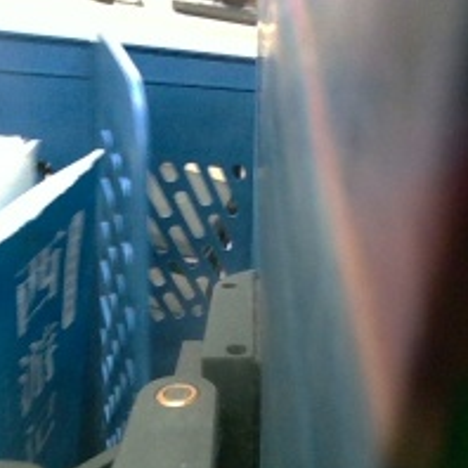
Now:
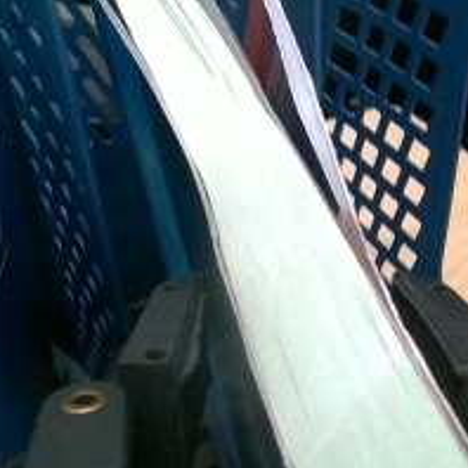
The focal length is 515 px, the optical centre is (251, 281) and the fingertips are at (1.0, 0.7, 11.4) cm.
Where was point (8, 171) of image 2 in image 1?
[75, 346]
